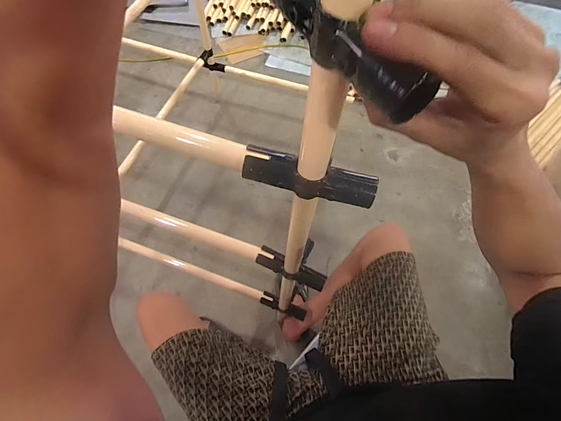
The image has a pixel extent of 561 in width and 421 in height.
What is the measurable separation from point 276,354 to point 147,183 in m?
0.787

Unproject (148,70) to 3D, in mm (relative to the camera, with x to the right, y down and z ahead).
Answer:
(-639, -676, 1604)

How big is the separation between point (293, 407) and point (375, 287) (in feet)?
0.897

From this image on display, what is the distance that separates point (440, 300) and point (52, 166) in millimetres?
1232

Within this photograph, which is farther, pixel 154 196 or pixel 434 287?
pixel 154 196

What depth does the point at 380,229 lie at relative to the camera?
29.10 inches

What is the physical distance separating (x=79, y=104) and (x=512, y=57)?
0.186 m

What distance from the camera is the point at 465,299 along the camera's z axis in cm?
108.8

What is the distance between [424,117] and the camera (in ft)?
0.670

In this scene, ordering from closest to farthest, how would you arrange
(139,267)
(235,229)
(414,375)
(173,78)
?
(414,375) → (139,267) → (235,229) → (173,78)

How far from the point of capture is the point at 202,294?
109.8 centimetres

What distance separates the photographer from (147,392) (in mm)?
211

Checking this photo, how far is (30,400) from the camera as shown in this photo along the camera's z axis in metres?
0.167

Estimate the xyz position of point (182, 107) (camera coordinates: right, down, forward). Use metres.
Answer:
(-0.414, -0.432, 1.397)

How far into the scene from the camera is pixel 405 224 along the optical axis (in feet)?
4.026

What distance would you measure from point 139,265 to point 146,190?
31.4 cm

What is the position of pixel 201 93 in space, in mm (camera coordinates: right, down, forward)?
(-348, -517, 1467)

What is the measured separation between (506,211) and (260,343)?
0.898 meters

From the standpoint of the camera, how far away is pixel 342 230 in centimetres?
121.7

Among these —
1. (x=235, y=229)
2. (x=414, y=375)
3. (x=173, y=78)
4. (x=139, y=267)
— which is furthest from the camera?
(x=173, y=78)

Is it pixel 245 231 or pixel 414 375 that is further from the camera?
pixel 245 231

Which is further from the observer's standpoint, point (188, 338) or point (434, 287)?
point (434, 287)

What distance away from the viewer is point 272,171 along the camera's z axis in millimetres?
324
